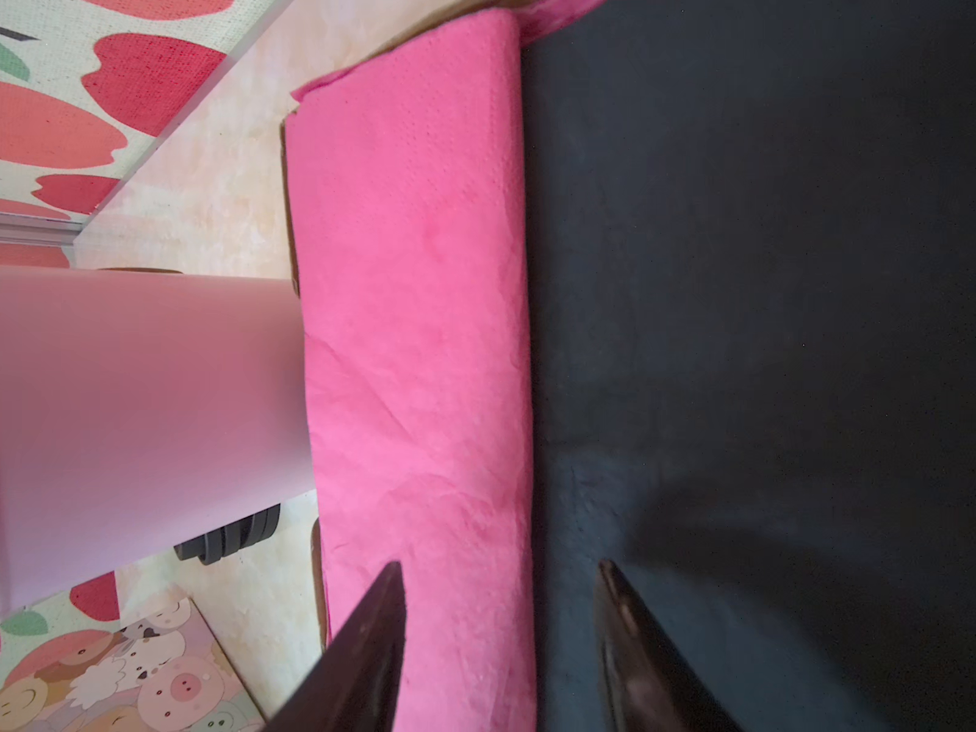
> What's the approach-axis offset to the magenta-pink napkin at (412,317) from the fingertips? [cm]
5.2 centimetres
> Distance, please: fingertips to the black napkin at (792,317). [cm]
8.2 centimetres
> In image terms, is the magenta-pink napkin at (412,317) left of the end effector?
Yes
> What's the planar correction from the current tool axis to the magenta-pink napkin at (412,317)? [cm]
2.5 centimetres to the left, 4.2 centimetres up
